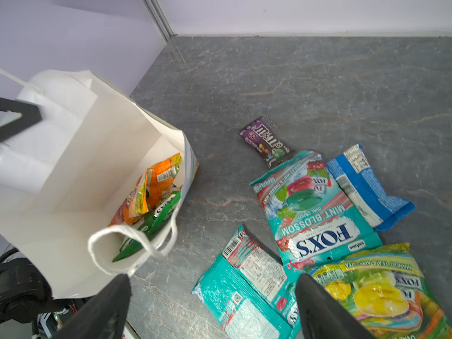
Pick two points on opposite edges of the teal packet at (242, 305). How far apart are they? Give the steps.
Real size: about 11.7 cm
Endpoints: (220, 324), (284, 273)
Size in the image = sqrt((284 - 220)^2 + (324 - 273)^2) = 82 px
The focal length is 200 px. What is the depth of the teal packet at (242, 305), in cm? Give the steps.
Depth = focal length * real size / size in the image = 200 * 11.7 / 82 = 28.5 cm
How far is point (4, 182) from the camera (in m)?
0.216
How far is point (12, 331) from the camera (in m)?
0.446
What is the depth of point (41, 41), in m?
0.499
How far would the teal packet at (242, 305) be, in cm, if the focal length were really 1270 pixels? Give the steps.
Depth = focal length * real size / size in the image = 1270 * 11.7 / 82 = 181.2 cm
